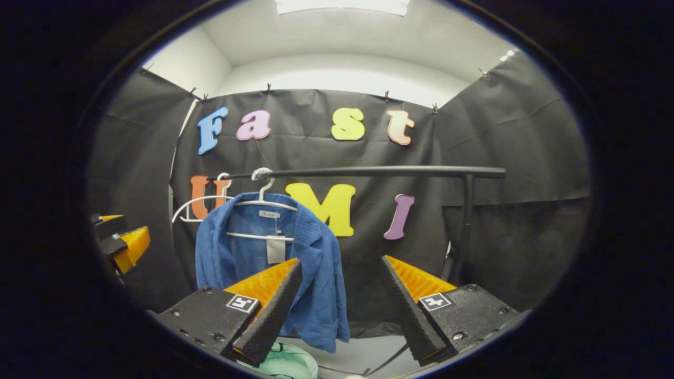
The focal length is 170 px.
The camera is separated from the black rail at pixel column 368, row 171 by 26.7 centimeters.
The camera is separated from the blue jacket at pixel column 324, row 284 by 35.7 centimeters.
The camera is separated from the spot at column 380, row 308 by 88.4 centimeters.
The camera is separated from the spot at column 236, row 145 by 78.8 centimeters.
The camera is separated from the spot at column 398, row 143 by 92.8 centimeters.
The camera is separated from the spot at column 328, row 256 by 39.4 centimeters.
By my estimate, the spot at column 233, row 135 is 77.8 centimeters from the camera.
The distance of the black rail at pixel column 368, row 171 from the spot at column 398, row 143 is about 79.2 centimeters.
